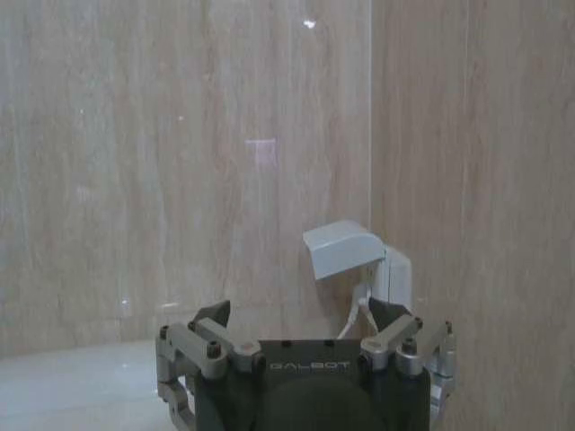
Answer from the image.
### Camera distance of the spot at pixel (540,132)?
0.259 m.

### what's the real distance the spot at pixel (510,80) to the spot at pixel (540,132)
0.053 m.

### Tell me which of the spot at pixel (221,257) and the spot at pixel (505,41) sits nearer to the lens.
The spot at pixel (505,41).

### From the camera's point of view, which is nearer: the spot at pixel (442,303) or the spot at pixel (7,120)?
The spot at pixel (442,303).

### What distance is the spot at pixel (510,80) from the camera at?
0.286 m.

